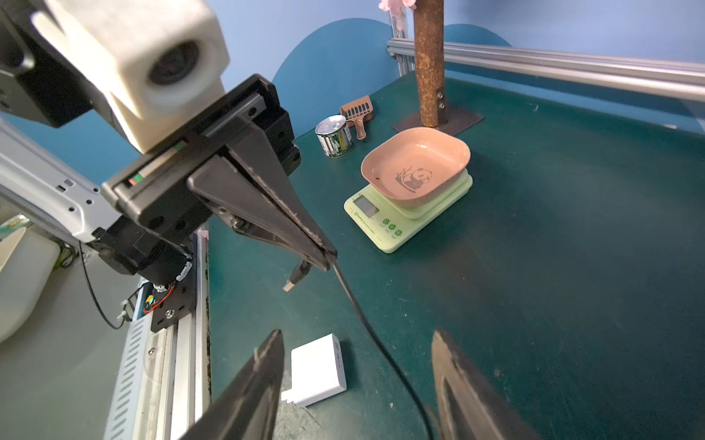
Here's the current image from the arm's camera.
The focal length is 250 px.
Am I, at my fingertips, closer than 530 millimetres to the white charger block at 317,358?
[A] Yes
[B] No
A
